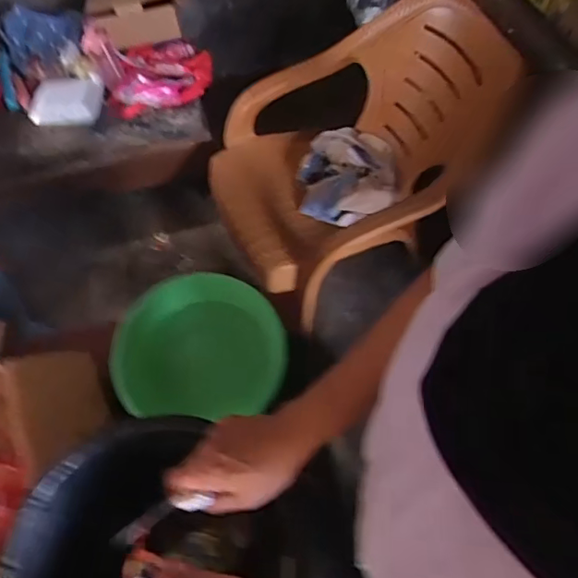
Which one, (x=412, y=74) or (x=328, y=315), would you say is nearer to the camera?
(x=412, y=74)

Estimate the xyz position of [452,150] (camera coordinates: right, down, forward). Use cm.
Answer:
(38.7, -32.9, 126.7)

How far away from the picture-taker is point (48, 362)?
73.1cm

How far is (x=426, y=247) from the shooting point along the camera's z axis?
1.516 m

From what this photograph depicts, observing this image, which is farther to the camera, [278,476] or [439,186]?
[439,186]

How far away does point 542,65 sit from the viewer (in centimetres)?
105.7

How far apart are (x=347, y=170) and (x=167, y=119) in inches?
21.40

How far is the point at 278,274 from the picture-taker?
1298 mm

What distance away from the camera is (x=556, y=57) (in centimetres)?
104.2

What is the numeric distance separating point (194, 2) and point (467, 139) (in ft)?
3.605

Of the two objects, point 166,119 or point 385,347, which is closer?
point 385,347

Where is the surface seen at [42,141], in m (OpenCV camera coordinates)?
(-0.697, -0.416, 1.460)

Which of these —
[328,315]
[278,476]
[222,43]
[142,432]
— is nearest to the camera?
[278,476]

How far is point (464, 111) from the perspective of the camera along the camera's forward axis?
124.5 cm

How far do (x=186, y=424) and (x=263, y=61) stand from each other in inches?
72.76

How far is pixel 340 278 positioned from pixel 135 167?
2.318 ft

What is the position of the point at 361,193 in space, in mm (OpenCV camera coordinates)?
(183, -245, 1359)

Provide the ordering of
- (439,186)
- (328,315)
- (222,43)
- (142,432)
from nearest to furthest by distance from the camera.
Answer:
(142,432) → (439,186) → (328,315) → (222,43)

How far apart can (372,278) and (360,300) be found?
7.7cm

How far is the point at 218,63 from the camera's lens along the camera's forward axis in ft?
6.647

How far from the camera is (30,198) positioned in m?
1.555

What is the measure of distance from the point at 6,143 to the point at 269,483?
4.370 ft

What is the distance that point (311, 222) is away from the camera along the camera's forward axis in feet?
4.649
